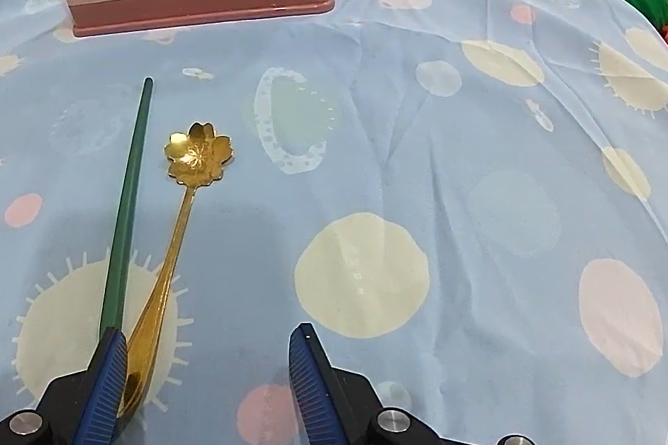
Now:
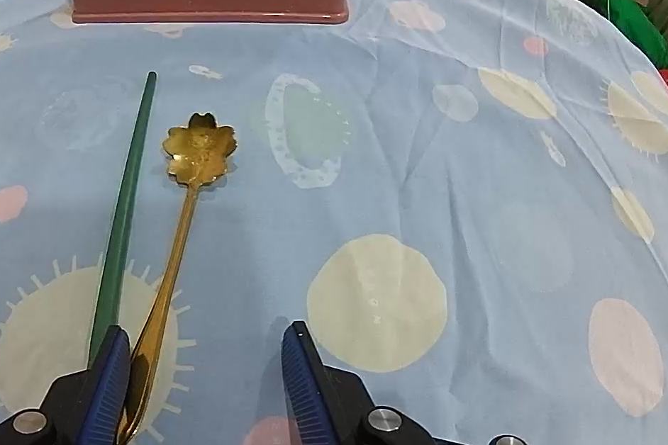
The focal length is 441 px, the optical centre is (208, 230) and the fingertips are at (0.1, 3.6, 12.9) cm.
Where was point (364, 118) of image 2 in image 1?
[348, 103]
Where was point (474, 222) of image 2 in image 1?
[457, 194]
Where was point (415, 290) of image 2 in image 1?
[398, 262]
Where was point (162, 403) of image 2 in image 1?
[164, 377]
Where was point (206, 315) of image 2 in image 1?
[203, 296]
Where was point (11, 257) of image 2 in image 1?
[29, 257]
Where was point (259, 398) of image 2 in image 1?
[253, 367]
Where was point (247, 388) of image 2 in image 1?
[242, 358]
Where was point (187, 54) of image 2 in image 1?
[180, 59]
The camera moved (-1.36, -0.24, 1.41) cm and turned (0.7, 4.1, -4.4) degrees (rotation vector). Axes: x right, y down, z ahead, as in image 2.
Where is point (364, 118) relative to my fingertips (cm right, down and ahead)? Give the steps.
Match in image 1: (348, 103)
Lens distortion: small
Without the rotation = (348, 103) rotated by (-0.7, -4.1, 4.4) degrees = (322, 121)
Disparity in x = 322 − 364 = -42 px
Pixels from centre = 322 − 208 = 114 px
Depth = (focal length × move right − pixels from centre × move ahead) ÷ disparity = (441 × (-1.36) − 114 × 1.41) ÷ (-42) = (-599.76 − 160.74) ÷ (-42) = -760.5 ÷ (-42) = 18.1 cm
Right of the camera ≈ 6.9 cm
Down from the camera ≈ -4.9 cm
Offset = (right, down, depth) − fingertips = (6.9, -4.9, 18.1) − (0.1, 3.6, 12.9) = (6.8, -8.5, 5.2) cm
Would the fingertips close on that exact spot? no
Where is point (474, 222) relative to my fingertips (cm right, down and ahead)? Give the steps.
Match in image 1: (457, 194)
Lens distortion: too large to triangulate
Estimated depth ≈ 14.4 cm
Right of the camera ≈ 10.0 cm
Down from the camera ≈ -0.3 cm
Offset = (right, down, depth) − fingertips = (10.0, -0.3, 14.4) − (0.1, 3.6, 12.9) = (9.9, -3.9, 1.5) cm
Would the fingertips close on that exact spot? no
